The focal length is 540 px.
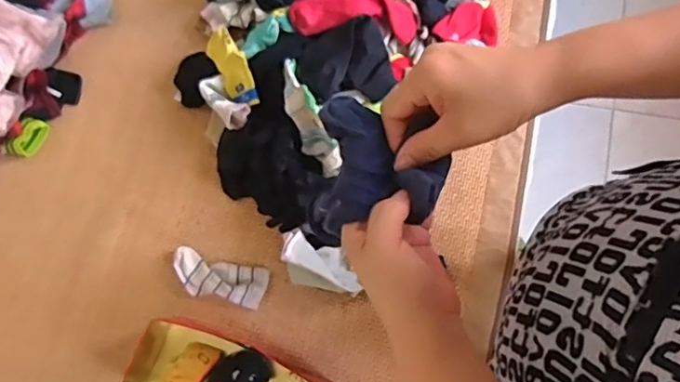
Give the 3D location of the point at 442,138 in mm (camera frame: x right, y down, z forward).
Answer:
(69, -35, 361)

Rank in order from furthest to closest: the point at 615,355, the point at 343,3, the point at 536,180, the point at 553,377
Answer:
the point at 536,180, the point at 343,3, the point at 553,377, the point at 615,355

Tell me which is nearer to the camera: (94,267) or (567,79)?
(567,79)

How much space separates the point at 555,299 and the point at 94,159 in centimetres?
77.7

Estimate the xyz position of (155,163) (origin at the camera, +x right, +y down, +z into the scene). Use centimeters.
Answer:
(-31.0, -4.7, 89.8)

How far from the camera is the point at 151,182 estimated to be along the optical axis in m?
0.891

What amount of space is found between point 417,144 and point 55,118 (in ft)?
2.535

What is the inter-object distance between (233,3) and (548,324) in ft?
2.393

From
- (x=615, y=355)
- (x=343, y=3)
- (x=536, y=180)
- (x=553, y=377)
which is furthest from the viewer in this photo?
(x=536, y=180)

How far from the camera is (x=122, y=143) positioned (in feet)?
2.965

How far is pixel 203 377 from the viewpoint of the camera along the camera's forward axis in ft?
2.578

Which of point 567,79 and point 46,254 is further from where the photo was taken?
point 46,254

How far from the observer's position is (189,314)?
848 millimetres

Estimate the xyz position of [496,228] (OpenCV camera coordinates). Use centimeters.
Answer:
(24.2, 5.8, 83.4)

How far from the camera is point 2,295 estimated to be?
2.819 ft

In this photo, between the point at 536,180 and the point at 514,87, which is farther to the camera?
the point at 536,180

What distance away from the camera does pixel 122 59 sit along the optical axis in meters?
0.937

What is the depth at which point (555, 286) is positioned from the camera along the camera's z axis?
39.4cm

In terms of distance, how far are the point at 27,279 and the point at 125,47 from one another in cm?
42.2

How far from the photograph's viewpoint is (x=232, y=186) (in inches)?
33.98

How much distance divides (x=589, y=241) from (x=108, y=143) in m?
0.778

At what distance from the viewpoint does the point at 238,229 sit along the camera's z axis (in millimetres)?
868

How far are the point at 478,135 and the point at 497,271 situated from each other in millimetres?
521
